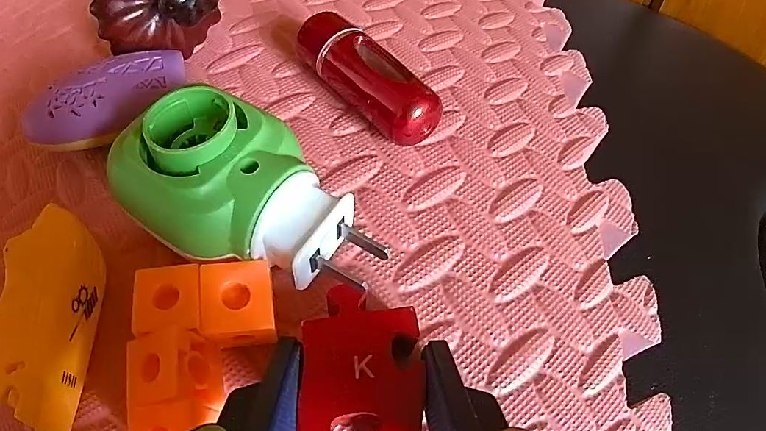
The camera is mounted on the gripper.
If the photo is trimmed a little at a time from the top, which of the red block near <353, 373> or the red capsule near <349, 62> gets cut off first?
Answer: The red capsule
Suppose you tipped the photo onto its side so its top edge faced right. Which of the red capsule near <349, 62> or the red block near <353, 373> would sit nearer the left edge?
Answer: The red block
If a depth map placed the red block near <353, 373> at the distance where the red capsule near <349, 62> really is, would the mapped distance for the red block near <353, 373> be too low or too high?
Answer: Too high
